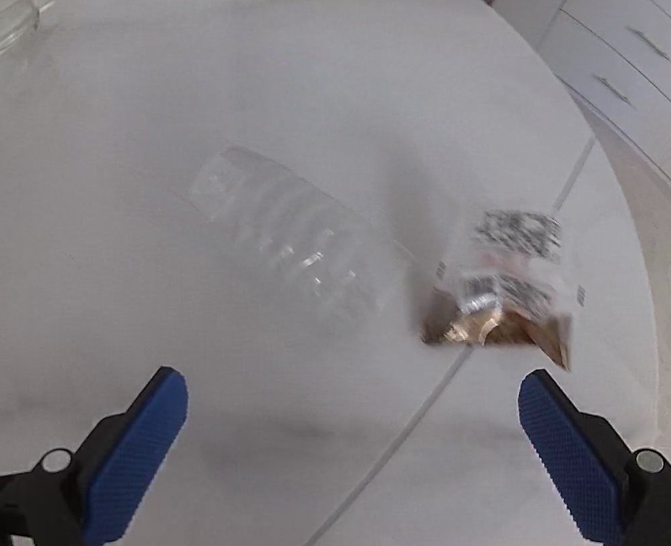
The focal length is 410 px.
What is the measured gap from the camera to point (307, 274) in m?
0.259

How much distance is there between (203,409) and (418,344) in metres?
0.136

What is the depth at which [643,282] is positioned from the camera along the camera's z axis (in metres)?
0.296

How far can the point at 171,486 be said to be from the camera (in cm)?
20.0

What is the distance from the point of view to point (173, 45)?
324 millimetres

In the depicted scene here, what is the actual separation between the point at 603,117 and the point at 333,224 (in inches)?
73.26

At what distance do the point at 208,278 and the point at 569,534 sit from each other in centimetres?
30.4

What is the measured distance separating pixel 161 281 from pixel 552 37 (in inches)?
73.68

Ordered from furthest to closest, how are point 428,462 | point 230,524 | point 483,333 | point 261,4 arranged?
point 261,4 → point 483,333 → point 428,462 → point 230,524

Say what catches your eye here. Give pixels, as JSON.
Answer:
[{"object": "ribbed transparent plastic bottle", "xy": [286, 237]}]

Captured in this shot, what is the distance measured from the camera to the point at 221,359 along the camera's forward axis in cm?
23.2

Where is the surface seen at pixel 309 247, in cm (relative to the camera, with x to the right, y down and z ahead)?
(-1.7, -1.7, 26.6)

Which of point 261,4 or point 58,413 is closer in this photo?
point 58,413

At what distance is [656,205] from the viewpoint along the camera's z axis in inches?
54.74

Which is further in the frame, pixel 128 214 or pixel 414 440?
pixel 128 214

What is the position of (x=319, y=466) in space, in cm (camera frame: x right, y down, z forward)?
(-1.0, 11.0, 21.7)

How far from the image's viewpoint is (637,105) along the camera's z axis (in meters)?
1.328

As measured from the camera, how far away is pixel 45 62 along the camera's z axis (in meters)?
0.303
